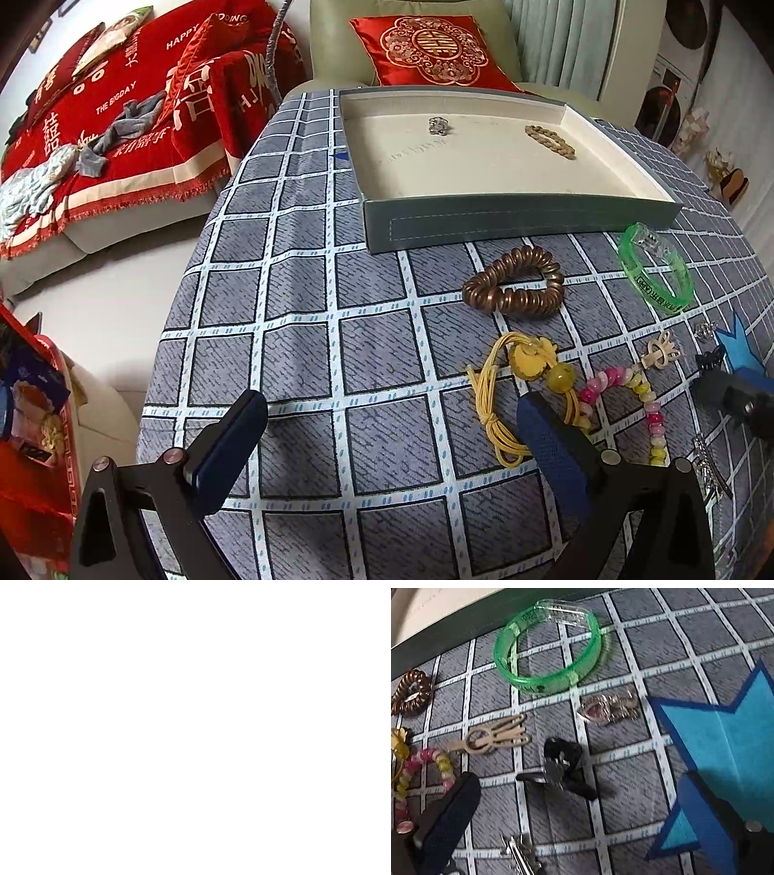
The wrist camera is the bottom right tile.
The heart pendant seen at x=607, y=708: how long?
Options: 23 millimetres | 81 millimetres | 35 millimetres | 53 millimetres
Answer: 35 millimetres
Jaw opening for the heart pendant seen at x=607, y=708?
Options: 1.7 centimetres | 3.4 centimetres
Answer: 1.7 centimetres
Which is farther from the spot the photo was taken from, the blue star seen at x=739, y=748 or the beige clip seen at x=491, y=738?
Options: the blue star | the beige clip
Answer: the beige clip
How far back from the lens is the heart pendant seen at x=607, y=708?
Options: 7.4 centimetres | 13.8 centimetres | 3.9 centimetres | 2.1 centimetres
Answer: 13.8 centimetres
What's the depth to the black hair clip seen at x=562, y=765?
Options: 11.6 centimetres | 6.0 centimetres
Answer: 11.6 centimetres
